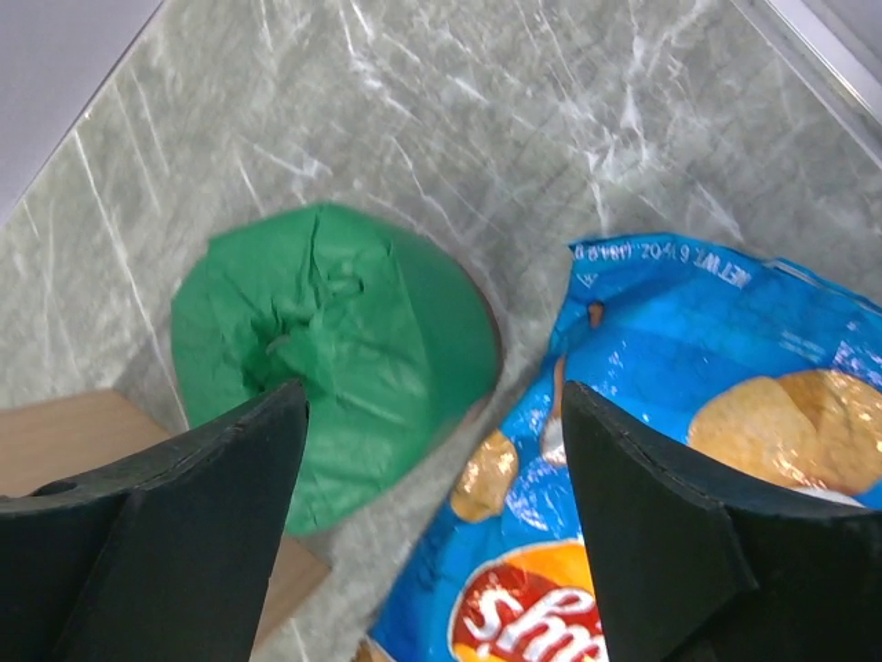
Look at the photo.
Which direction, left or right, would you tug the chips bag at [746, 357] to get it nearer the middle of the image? left
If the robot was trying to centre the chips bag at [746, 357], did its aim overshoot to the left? yes
